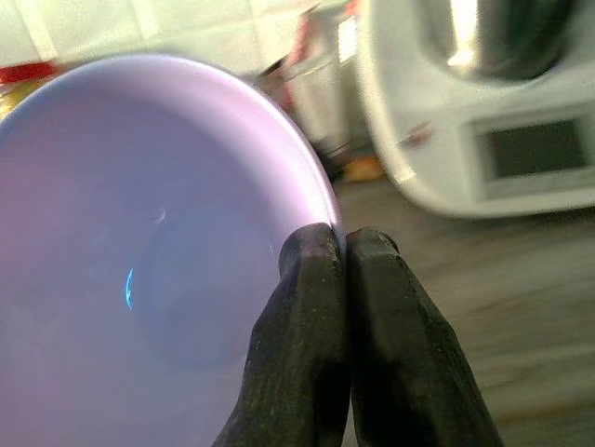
Q1. What's the z-distance of the surface at 550,55 from the camera? (in metres) Just the number.
A1. 0.362

Q2. Is the surface at 244,210 out past 0.2 m from the camera? Return a boolean.
A2. false

Q3. how far is the surface at 284,183 from the surface at 488,198 in real life
(in metres) Just the number.
A3. 0.302

Q4. I want to know how far the surface at 284,183 is from the camera. (in metres) Just the number.
A4. 0.116

Q5. Give me the range from the camera to the surface at 519,354. (in metres) Just the number.
A5. 0.241

Q6. Which object has the greater depth, the surface at 539,312 or the surface at 219,315?
A6. surface at 539,312

Q7. depth of the surface at 488,198
(in metres) Just the number.
A7. 0.355

